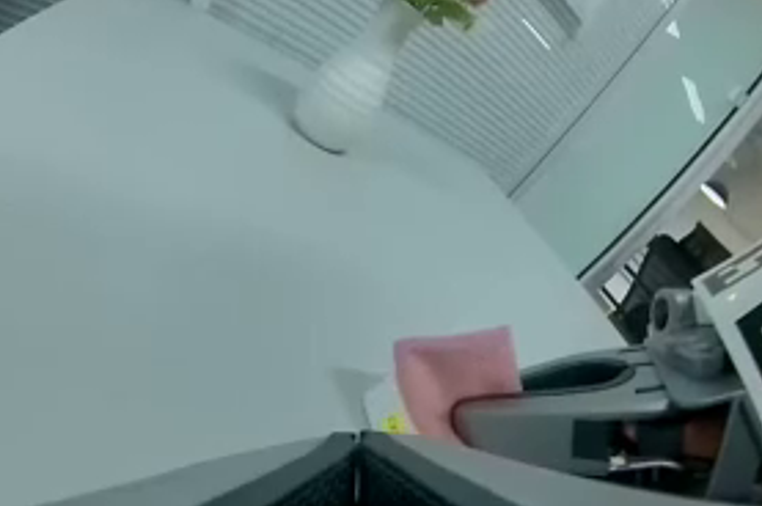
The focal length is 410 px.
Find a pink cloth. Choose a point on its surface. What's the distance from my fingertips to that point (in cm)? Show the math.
Where the fingertips would meet: pixel (397, 421), depth ≈ 11.0 cm
Pink cloth: pixel (455, 367), depth ≈ 20.8 cm
Ahead = object depth − fingertip depth = 20.8 − 11.0 = 9.8 cm
Right of the fingertips ≈ 3.7 cm
Down from the fingertips ≈ 1.8 cm
Total distance = √(ahead² + right² + down²) = √(9.8² + 3.7² + 1.8²) = 10.6 cm
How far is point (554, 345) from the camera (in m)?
0.475
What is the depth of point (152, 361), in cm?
17.1
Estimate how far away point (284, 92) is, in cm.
61.3
